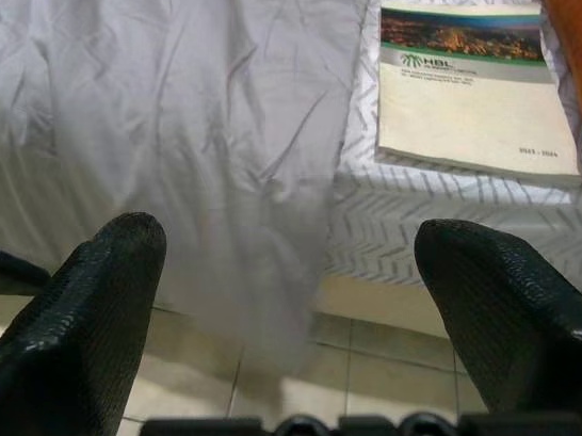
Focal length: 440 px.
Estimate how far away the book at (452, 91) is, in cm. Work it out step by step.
True span ≈ 20.0 cm
Endpoints: (380, 91), (557, 93)
Span in the image = √((557 - 380)² + (93 - 91)²) = 177 px
Depth = focal length × true span / span in the image = 440 × 20.0 / 177 = 49.7 cm
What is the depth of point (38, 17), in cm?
47.2
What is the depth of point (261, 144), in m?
0.450
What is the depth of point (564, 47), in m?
0.509
